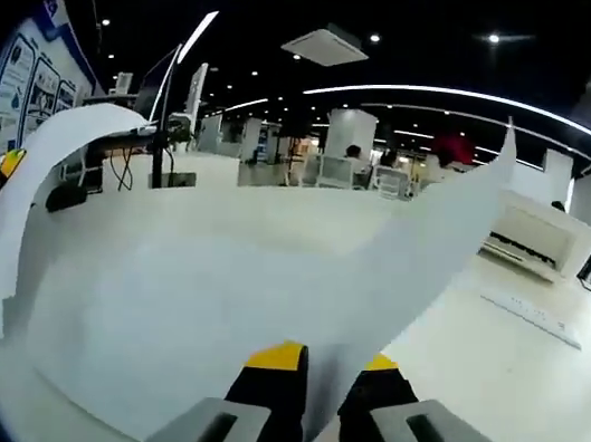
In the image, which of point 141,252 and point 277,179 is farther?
point 277,179

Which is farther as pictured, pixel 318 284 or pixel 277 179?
pixel 277 179

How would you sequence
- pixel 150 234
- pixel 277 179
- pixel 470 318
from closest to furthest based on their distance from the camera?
pixel 470 318 < pixel 150 234 < pixel 277 179

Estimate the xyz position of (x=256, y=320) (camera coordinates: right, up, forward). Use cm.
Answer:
(-2.6, -6.2, 13.7)

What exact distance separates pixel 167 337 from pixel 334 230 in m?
0.278

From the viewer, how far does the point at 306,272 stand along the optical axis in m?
0.209

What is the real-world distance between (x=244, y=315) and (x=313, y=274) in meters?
0.086

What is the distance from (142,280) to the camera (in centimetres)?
15.1

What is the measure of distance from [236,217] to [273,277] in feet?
0.568

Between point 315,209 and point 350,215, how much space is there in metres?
0.070

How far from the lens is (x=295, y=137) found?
4.699 metres

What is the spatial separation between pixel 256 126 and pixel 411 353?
17.031 feet

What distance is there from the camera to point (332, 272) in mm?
215

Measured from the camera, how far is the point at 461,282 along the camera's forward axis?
22.3cm

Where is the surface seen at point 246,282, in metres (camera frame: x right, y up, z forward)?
(-0.039, -0.048, 0.178)

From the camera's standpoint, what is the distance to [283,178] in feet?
15.655

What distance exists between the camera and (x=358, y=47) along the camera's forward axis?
2468mm

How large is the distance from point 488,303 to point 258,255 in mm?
256

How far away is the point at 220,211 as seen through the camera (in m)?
0.357

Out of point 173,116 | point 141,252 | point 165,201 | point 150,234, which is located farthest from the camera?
point 173,116

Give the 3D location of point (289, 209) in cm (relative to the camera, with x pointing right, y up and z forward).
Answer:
(-1.0, 2.2, 43.7)

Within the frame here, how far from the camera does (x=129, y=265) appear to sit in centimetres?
16.6

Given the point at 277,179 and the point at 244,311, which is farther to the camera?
the point at 277,179
